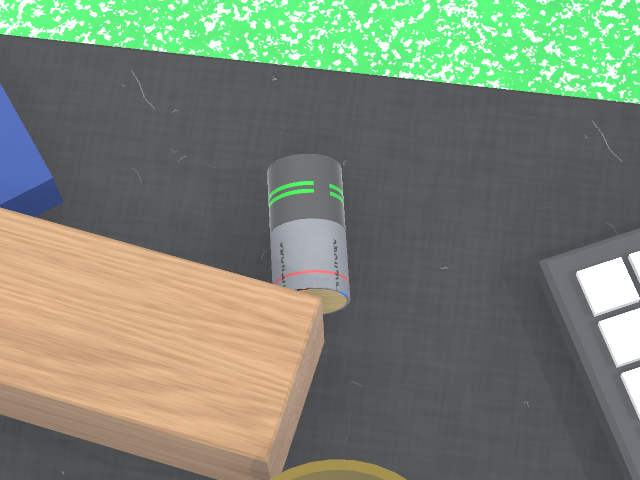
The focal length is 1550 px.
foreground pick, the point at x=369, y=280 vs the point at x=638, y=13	the point at x=369, y=280
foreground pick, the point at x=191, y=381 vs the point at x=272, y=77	the point at x=191, y=381
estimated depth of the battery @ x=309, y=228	51.7cm
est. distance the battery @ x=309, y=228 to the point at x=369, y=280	3.4cm
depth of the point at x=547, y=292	52.7cm
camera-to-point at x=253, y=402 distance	47.6cm
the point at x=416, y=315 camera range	53.2cm
